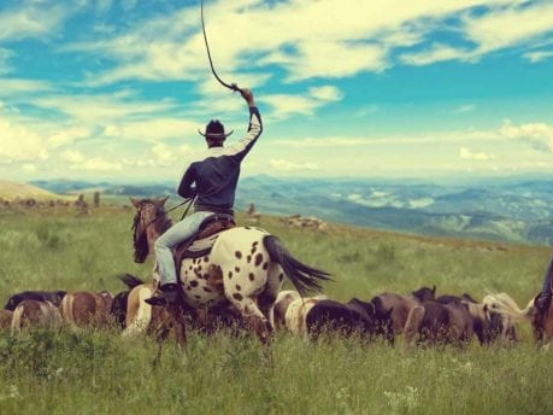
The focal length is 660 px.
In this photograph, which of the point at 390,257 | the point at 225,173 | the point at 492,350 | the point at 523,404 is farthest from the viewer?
the point at 390,257

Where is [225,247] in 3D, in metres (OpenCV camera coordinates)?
(-0.64, 0.51, 8.22)

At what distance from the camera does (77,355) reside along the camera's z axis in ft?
24.9

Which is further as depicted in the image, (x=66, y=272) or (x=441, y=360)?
(x=66, y=272)

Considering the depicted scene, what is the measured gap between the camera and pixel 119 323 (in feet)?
37.6

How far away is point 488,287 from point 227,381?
15.2 metres

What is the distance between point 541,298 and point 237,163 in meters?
4.42

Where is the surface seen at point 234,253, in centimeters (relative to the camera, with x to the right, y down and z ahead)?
(-53, 58, 816)

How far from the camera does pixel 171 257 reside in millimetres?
8509

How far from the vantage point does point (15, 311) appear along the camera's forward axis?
36.9 feet

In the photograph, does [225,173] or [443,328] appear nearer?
[225,173]

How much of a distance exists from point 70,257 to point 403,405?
1583cm

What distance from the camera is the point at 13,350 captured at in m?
7.60

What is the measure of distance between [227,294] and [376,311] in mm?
5084

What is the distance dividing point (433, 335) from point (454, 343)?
37cm

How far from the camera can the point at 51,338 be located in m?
7.73

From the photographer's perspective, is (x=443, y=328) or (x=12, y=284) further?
(x=12, y=284)

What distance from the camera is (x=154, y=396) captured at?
267 inches

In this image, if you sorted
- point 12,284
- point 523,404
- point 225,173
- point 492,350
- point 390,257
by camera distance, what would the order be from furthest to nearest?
1. point 390,257
2. point 12,284
3. point 492,350
4. point 225,173
5. point 523,404

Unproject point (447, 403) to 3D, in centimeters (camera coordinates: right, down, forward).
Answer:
(175, 202, 696)

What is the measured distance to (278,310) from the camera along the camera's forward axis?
12.7 metres

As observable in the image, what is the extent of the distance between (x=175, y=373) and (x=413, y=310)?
5.32 meters

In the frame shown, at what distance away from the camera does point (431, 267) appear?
24.1 metres
